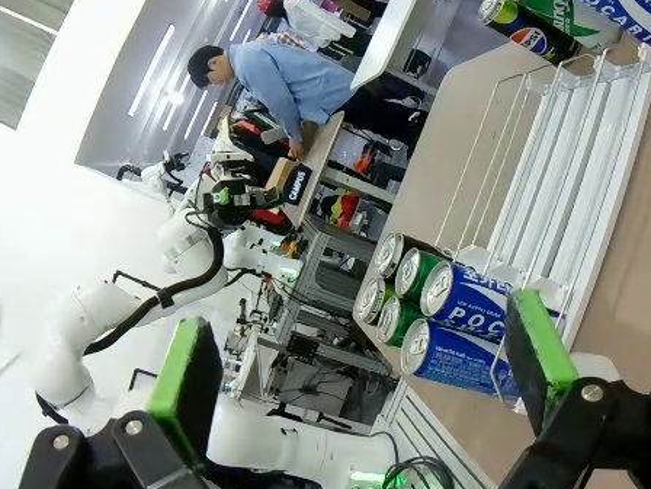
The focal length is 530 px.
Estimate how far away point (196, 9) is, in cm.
461.4
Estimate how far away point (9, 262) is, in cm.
345.6
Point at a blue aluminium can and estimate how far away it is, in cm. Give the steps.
Position in the image: (462, 299)
Edge pixels: (457, 327), (475, 272)
Span in the image = sqrt((475 - 457)^2 + (327 - 272)^2) = 58 px
Physical span ≈ 5.2 cm
Depth = focal length * physical span / span in the image = 530 * 5.2 / 58 = 47.5 cm
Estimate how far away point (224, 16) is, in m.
4.741
